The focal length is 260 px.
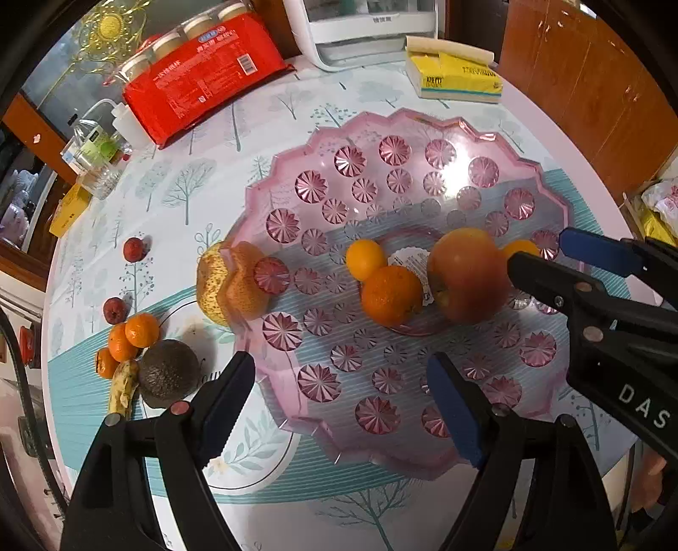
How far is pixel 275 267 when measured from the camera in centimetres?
19.2

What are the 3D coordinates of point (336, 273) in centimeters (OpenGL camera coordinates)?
(-0.1, 1.1, -21.8)

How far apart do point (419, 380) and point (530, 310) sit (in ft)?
0.337

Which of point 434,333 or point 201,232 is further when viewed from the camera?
point 201,232

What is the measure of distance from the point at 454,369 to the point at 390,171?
18.7 cm

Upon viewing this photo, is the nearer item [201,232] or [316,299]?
[316,299]

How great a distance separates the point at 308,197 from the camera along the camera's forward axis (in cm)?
21.1

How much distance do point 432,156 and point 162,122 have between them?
0.443m

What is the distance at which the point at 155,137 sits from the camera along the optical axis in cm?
32.8

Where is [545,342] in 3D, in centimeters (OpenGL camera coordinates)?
(14.7, -3.9, -13.8)

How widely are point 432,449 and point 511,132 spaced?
0.387 m

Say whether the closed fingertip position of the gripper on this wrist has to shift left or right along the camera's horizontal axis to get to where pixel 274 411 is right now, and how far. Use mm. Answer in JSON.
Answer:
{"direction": "left", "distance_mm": 35}

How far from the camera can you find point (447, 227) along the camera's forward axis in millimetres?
218

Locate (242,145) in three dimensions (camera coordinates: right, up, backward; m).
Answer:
(-0.134, 0.200, -0.311)

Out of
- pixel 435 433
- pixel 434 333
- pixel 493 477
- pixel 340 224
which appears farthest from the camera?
pixel 340 224

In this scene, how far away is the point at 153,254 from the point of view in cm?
27.7

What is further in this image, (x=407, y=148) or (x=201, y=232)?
(x=201, y=232)

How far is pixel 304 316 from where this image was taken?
0.620 feet

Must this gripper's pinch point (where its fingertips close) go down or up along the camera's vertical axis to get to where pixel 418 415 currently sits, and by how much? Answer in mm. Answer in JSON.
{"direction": "down", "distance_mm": 44}

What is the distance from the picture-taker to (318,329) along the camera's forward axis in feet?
0.616

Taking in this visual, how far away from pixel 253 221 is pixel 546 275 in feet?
0.614

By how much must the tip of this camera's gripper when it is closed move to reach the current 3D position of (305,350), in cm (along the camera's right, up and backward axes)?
(-2.2, -0.8, -4.2)

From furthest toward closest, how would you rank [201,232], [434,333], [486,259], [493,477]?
1. [201,232]
2. [434,333]
3. [486,259]
4. [493,477]

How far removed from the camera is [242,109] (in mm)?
350

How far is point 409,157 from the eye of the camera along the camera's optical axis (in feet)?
0.696

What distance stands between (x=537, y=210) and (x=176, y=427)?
265 millimetres

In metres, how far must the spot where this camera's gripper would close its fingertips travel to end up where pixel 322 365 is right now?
0.044
